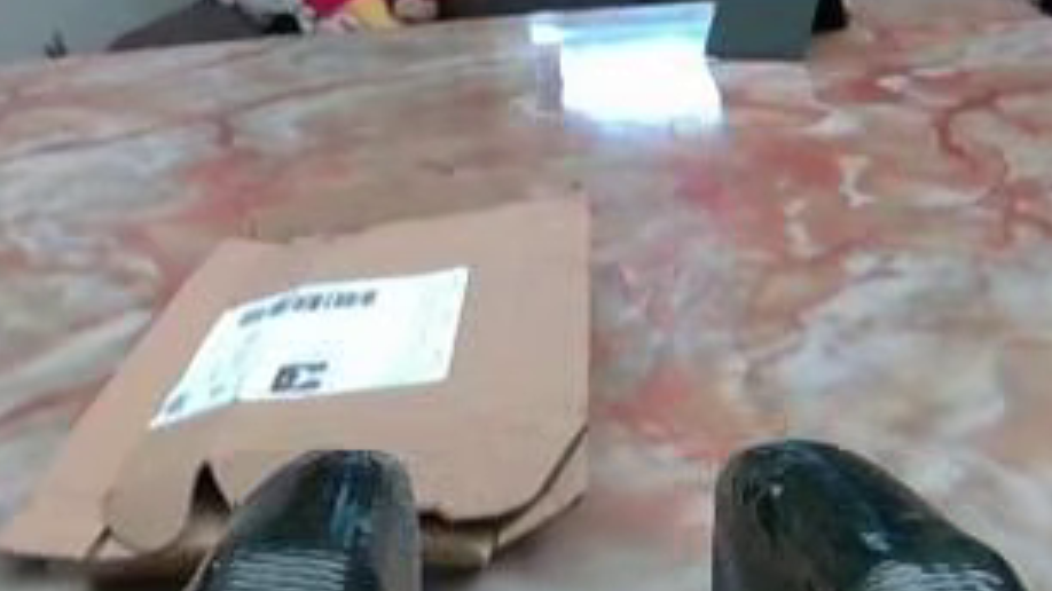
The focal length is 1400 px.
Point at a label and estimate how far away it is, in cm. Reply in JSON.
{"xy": [335, 335], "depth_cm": 48.4}
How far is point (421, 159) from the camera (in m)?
0.755
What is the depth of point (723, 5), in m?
0.936
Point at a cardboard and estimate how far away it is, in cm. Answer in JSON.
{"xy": [146, 482], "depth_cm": 40.4}
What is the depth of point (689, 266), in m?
0.562
